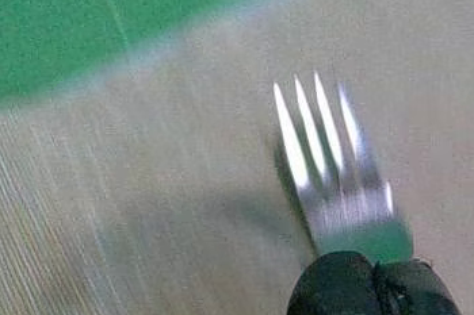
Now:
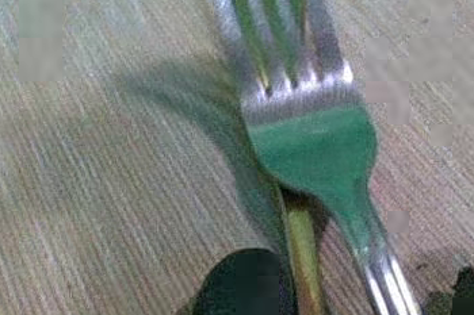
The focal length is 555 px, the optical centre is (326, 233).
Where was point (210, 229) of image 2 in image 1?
[274, 289]
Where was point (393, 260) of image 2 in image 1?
hidden
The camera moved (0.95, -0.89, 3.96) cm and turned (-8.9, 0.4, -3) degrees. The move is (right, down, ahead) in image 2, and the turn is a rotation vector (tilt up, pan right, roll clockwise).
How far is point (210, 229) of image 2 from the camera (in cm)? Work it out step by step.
Same point in image 1: (274, 289)
Lens distortion: small
Corrected for the turn = (274, 289) rotated by (8.9, -0.4, 3) degrees = (270, 200)
Disparity in x = 270 − 210 = 60 px
Pixels from centre = 270 − 326 = -56 px
Depth = (focal length × move right − pixels from centre × move ahead) ÷ disparity = (555 × 0.95 − (-56) × 3.96) ÷ 60 = (527.25 − (-221.76)) ÷ 60 = 749.01 ÷ 60 = 12.5 cm
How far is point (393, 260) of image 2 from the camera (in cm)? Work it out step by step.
Same point in image 1: hidden, so can't triangulate
Estimated depth ≈ 10.7 cm
